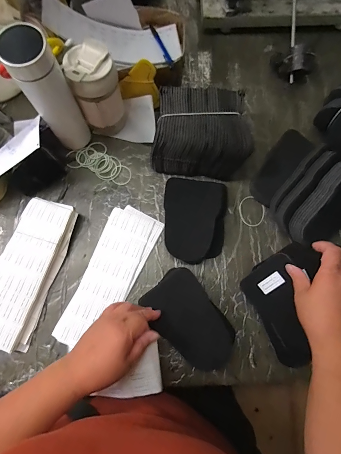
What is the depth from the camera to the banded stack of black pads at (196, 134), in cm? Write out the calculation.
Edges: (152, 144), (254, 144)
Actual span across the view ≈ 18.8 cm
Apparent span = 254 - 152 = 102 px
Focal length ≈ 270 px
Distance = focal length * actual span / apparent span = 270 * 18.8 / 102 = 49.8 cm
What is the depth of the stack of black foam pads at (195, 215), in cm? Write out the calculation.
Edges: (194, 179), (194, 264)
Actual span across the view ≈ 15.5 cm
Apparent span = 264 - 179 = 85 px
Distance = focal length * actual span / apparent span = 270 * 15.5 / 85 = 49.2 cm
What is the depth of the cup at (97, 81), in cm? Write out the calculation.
Edges: (76, 44), (117, 133)
Actual span across the view ≈ 17.6 cm
Apparent span = sqrt((117 - 76)^2 + (133 - 44)^2) = 98 px
Distance = focal length * actual span / apparent span = 270 * 17.6 / 98 = 48.5 cm
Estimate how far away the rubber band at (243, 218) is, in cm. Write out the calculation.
Edges: (251, 195), (251, 227)
Actual span across the view ≈ 6.2 cm
Apparent span = 227 - 195 = 32 px
Distance = focal length * actual span / apparent span = 270 * 6.2 / 32 = 52.3 cm
